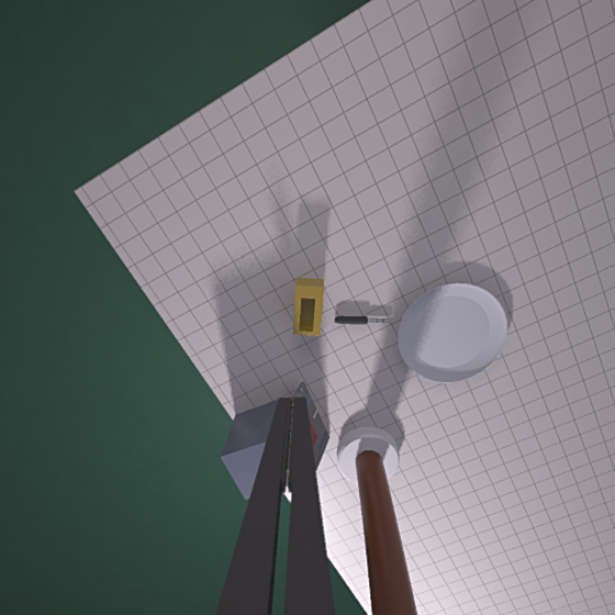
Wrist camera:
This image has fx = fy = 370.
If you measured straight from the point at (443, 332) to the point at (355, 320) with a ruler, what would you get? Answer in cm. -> 11.8 cm
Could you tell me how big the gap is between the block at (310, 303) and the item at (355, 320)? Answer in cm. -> 1.8 cm
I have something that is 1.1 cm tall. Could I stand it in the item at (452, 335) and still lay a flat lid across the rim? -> no
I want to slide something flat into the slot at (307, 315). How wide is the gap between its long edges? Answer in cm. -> 1.7 cm
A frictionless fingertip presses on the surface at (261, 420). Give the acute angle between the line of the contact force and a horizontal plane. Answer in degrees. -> 0°
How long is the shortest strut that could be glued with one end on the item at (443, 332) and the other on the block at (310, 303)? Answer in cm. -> 10.1 cm
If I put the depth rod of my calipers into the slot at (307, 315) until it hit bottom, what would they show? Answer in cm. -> 1.9 cm
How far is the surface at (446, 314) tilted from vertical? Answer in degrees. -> 90°
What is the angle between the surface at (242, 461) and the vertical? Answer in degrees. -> 90°
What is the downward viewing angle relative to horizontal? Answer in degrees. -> 72°
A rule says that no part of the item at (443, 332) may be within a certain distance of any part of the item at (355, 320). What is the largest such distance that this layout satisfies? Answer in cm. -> 1.2 cm
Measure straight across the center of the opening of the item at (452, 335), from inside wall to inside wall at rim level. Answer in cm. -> 13.7 cm
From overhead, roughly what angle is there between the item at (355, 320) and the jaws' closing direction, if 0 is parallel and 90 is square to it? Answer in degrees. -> 1°
